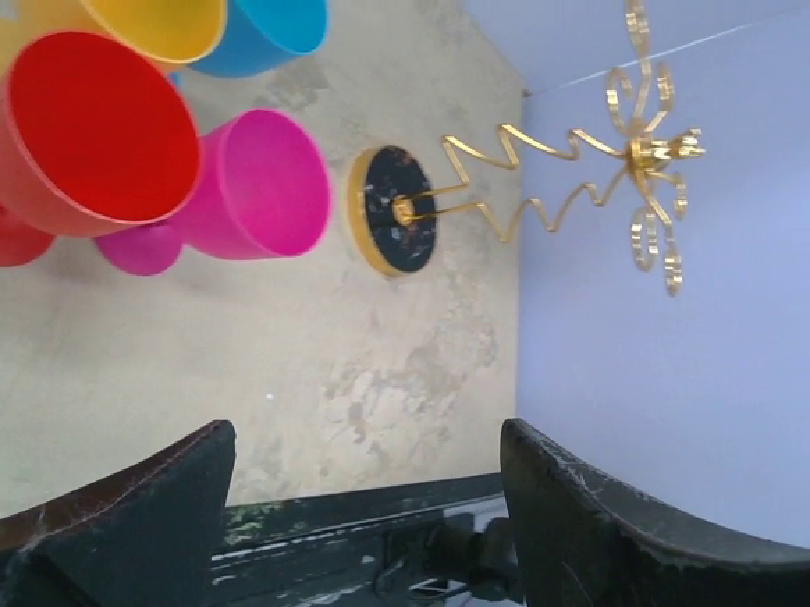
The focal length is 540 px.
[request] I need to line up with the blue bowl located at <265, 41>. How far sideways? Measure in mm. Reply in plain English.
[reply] To line the gripper up with the blue bowl located at <265, 41>, it needs to move 65 millimeters to the left.
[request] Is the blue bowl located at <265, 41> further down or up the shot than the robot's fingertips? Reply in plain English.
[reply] In the shot, the blue bowl located at <265, 41> appears further up.
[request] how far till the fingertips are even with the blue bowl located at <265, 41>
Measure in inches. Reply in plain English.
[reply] Along the tool axis, the blue bowl located at <265, 41> sits beyond the tool tip by 9.9 inches.
